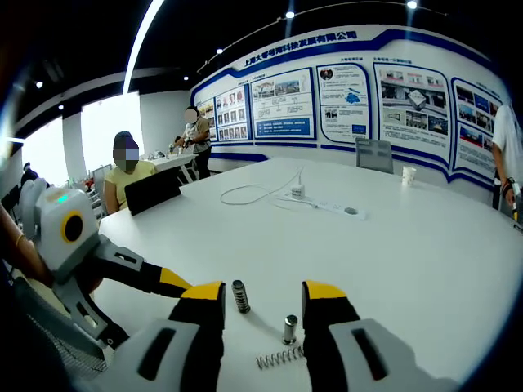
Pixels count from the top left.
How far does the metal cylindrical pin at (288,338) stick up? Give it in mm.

Its top is 59 mm up.

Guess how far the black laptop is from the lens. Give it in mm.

I'd estimate 505 mm.

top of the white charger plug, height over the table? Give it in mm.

It reaches 41 mm.

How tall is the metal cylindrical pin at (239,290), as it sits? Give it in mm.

Its top is 58 mm up.

